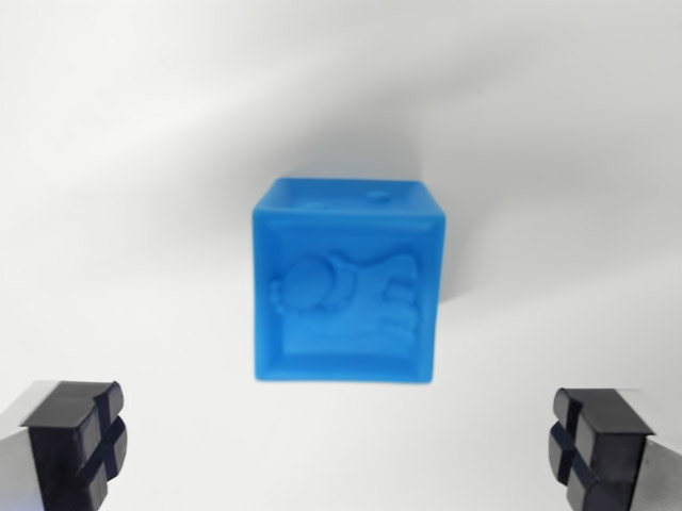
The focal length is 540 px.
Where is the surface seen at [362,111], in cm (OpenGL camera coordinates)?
(0.5, 5.1, -19.0)

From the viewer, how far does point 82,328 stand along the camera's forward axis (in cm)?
21.6

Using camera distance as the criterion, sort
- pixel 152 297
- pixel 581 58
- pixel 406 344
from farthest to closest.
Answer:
1. pixel 152 297
2. pixel 581 58
3. pixel 406 344

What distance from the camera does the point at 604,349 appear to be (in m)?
0.216

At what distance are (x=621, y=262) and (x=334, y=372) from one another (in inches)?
4.76

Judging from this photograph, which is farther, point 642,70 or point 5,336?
point 5,336

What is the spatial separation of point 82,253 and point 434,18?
154mm

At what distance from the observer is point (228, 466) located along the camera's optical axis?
0.235 m

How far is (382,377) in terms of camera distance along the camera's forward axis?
0.160 meters

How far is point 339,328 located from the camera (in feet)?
0.525

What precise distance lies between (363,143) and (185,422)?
0.138 metres

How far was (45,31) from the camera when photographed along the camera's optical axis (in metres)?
0.183

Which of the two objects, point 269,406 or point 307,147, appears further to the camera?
point 269,406

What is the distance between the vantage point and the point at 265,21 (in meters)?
0.182

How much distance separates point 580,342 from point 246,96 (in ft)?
0.519

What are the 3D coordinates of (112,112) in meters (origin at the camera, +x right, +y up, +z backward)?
(-0.083, 0.051, -0.191)

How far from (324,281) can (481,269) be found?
0.253 ft

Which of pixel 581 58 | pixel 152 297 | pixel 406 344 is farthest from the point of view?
pixel 152 297

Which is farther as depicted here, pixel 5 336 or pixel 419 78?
pixel 5 336

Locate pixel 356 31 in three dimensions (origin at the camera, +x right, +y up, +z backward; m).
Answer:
(0.002, 0.076, -0.182)

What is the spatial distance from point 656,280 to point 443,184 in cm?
9.0

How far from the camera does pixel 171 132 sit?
0.193m

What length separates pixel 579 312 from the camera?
21.2cm
